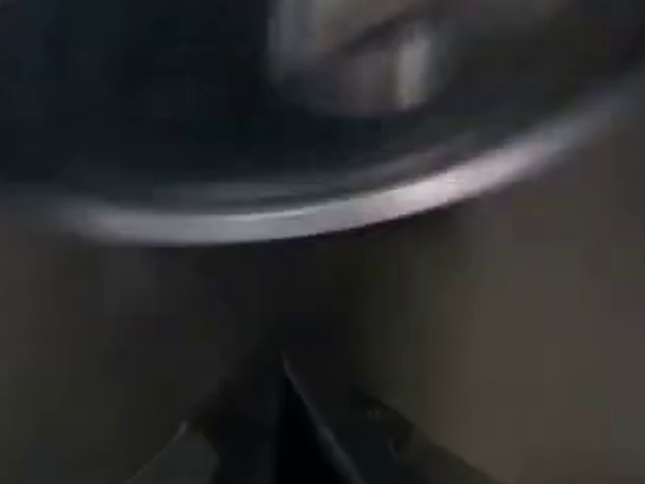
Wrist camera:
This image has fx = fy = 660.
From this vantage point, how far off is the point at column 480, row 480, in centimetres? I'd say 6.6 cm.
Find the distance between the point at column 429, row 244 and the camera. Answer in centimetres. Somewhere near 11.7 cm.
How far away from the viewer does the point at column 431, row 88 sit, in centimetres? Roughly 11.5 cm.
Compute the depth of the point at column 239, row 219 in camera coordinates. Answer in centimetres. About 11.2 cm from the camera.
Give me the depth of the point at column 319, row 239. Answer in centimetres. About 11.6 cm.
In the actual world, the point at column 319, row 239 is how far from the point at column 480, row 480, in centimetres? Just about 5.8 cm.
